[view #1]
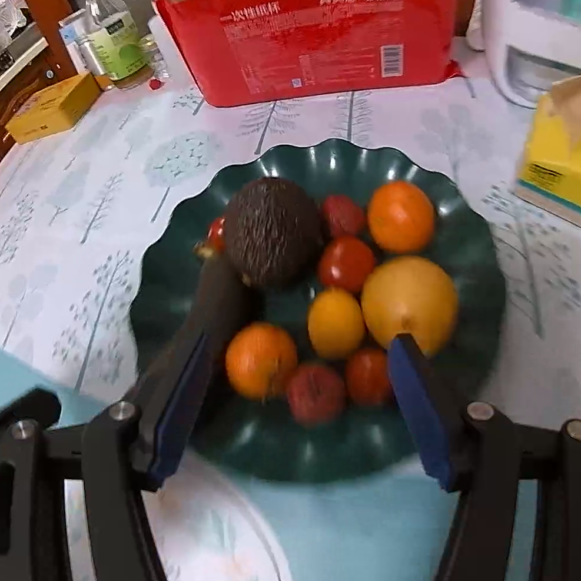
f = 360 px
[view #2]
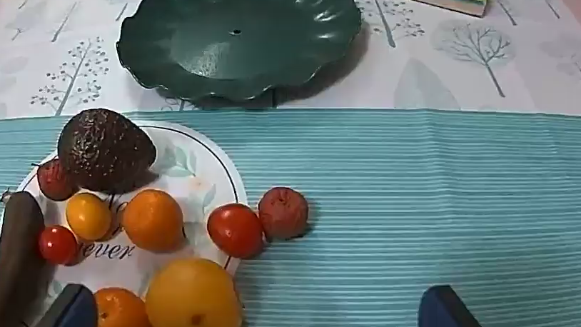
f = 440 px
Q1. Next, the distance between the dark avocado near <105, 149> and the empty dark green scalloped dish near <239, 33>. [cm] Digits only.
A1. 20.1

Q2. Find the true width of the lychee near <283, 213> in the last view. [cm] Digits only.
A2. 3.1

